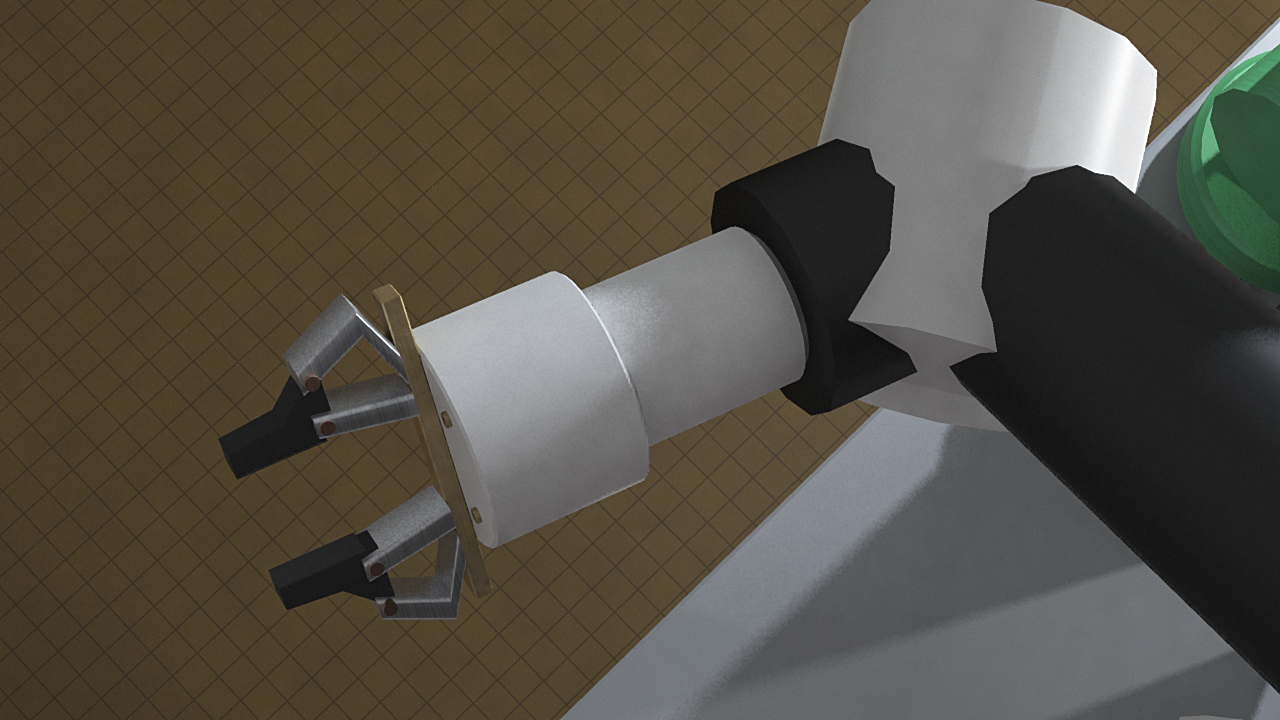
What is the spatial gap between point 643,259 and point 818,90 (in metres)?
0.222

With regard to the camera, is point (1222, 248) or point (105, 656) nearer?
point (1222, 248)

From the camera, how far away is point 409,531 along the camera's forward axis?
0.628 m

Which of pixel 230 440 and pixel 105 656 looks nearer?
pixel 230 440

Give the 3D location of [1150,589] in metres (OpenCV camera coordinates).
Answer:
(0.231, 0.104, 0.972)

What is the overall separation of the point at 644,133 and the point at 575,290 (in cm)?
129.9

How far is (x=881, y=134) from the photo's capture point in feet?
2.111

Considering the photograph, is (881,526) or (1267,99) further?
(881,526)

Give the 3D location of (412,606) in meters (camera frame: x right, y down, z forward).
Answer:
(-0.068, 0.073, 0.639)

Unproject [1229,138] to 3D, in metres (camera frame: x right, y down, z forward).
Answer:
(0.257, -0.097, 0.936)

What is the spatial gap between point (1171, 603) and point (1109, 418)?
413 mm

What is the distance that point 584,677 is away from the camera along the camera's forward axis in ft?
5.863

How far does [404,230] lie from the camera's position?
6.182 feet

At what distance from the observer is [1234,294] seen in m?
0.593

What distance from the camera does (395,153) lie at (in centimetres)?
190.2

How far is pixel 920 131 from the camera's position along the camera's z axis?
0.637 m

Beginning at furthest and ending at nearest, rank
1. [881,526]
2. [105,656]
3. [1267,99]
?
[105,656] > [881,526] > [1267,99]

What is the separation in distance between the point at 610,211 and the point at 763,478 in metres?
0.273

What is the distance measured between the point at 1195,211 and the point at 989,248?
1.336 ft

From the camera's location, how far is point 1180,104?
1.913 m

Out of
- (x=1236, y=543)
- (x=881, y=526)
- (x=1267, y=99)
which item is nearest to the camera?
(x=1236, y=543)

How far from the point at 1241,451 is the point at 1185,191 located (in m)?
0.468

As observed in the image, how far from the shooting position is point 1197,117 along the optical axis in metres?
0.995
